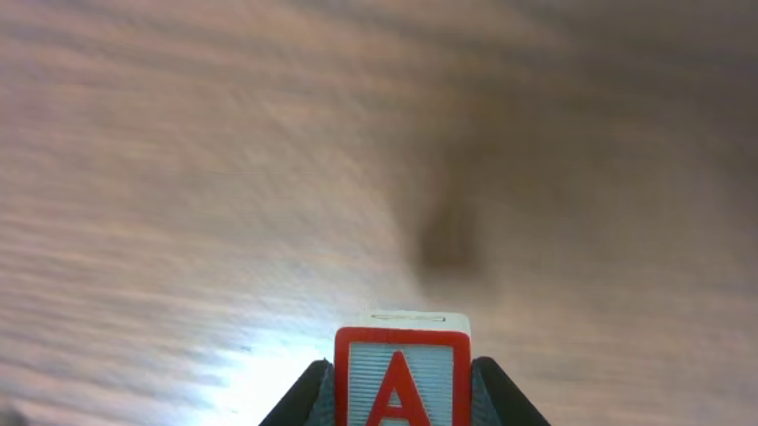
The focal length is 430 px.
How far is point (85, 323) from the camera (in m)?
0.17
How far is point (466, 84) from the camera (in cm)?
15.3
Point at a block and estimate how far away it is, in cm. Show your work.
Position in the image: (404, 352)
Edge pixels: (336, 391), (470, 391)
Span in the image = 470 − 336 = 134 px
Actual span ≈ 2.7 cm
Distance = focal length × actual span / span in the image = 430 × 2.7 / 134 = 8.7 cm
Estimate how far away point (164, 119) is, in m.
0.16
